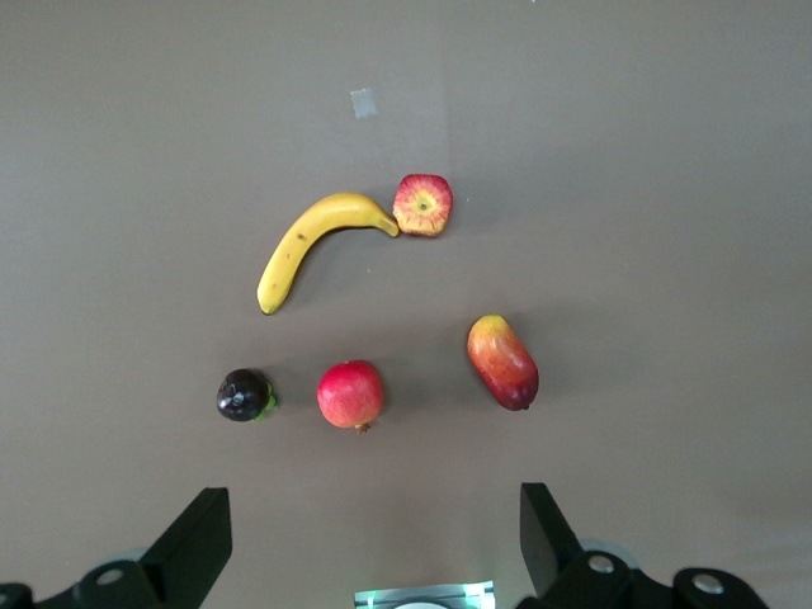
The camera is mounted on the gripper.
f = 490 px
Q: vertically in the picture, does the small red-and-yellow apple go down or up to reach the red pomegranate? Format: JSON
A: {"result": "down"}
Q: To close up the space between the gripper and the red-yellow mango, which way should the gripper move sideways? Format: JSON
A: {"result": "right"}
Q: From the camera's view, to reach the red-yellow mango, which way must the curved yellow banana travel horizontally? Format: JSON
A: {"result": "right"}
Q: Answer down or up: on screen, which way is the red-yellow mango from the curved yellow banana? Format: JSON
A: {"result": "down"}
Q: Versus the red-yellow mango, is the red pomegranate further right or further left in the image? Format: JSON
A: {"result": "left"}
